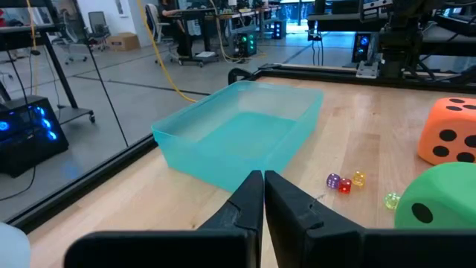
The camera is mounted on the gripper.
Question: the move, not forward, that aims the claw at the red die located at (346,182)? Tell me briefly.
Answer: Slide 12.0 centimeters to the right and 9.9 centimeters down.

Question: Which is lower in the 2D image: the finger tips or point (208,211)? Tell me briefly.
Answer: In the 2D image, point (208,211) appears lower than the finger tips.

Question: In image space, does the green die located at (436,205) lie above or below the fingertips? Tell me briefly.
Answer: The green die located at (436,205) appears below the fingertips in the picture.

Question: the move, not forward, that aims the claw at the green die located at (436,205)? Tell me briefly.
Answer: Slide 14.3 centimeters to the right and 5.8 centimeters down.

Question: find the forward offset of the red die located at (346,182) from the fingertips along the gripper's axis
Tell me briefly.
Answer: The red die located at (346,182): 16.2 centimeters.

